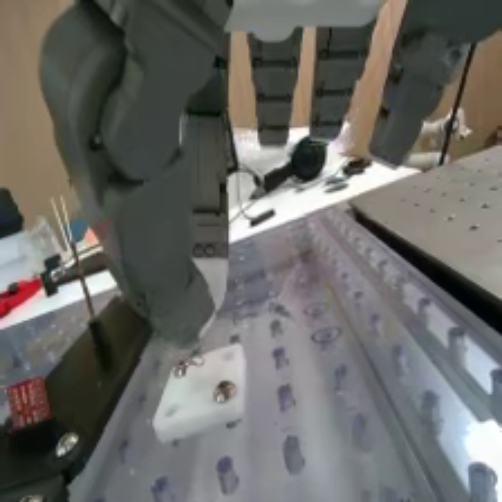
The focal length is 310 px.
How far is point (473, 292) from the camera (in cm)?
15.6
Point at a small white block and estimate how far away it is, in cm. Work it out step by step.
Position in the image: (187, 406)
Edge pixels: (158, 408), (245, 378)
Apparent size = √((245 − 158)² + (408 − 378)²) = 92 px
Physical size ≈ 4.1 cm
Depth = focal length × physical size ÷ apparent size = 310 × 4.1 ÷ 92 = 13.8 cm
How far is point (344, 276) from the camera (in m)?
0.20
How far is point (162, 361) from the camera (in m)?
0.19
